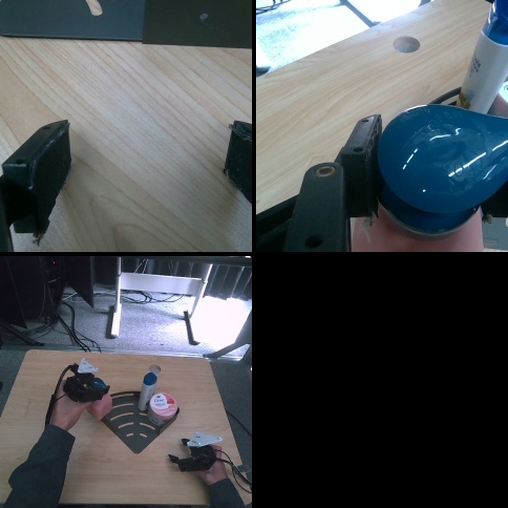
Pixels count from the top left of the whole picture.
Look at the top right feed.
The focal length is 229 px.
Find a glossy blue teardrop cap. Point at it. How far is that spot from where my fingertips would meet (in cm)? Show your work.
Where the fingertips would meet: at (422, 141), depth: about 11.4 cm
Glossy blue teardrop cap: at (459, 152), depth: about 7.3 cm
Forward = object depth - fingertip depth = 7.3 - 11.4 = -4.1 cm
Right of the fingertips: about 0.8 cm
Down from the fingertips: about 0.1 cm
Total distance = sqrt(forward^2 + right^2 + down^2) = sqrt((-4.1)^2 + 0.8^2 + 0.1^2) = 4.2 cm
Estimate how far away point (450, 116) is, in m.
0.081
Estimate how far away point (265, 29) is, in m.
1.460
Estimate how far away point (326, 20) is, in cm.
152.6
